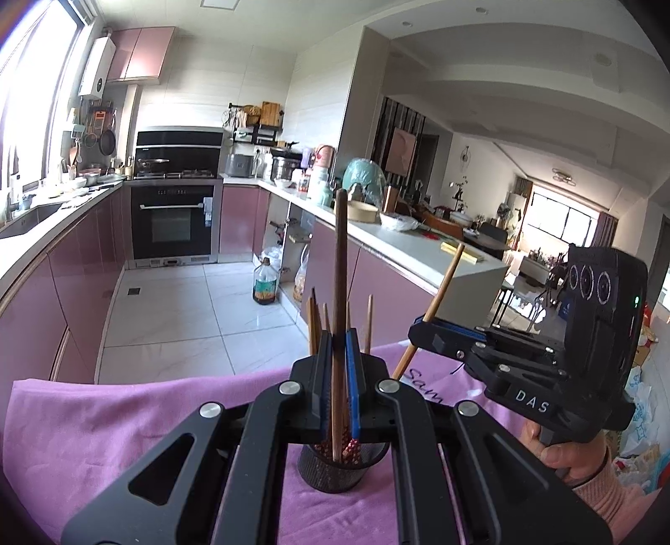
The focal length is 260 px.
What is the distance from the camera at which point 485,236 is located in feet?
7.485

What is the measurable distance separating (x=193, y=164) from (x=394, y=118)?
2.740m

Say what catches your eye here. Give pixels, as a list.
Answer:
- dark brown chopstick [339,260]
- black mesh cup [335,474]

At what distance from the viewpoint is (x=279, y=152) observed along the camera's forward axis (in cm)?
184.0

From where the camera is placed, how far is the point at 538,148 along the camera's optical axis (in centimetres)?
264.8

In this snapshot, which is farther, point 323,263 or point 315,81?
point 315,81

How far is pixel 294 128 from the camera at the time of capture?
218.6 cm

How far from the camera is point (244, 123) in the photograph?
2.167 m

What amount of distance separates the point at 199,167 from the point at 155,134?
0.598 metres

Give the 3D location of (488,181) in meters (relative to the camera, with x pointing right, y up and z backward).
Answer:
(3.268, 1.931, -4.650)

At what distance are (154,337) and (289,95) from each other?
2.569m

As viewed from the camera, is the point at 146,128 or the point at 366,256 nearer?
the point at 366,256

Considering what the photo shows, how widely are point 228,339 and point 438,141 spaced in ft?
13.997

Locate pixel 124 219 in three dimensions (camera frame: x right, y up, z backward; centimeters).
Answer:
(-172.9, 42.0, -154.2)

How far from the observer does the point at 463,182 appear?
432.3 cm

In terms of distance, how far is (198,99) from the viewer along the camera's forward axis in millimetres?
1858

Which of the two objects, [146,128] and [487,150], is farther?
[487,150]

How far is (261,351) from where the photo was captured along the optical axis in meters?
1.365
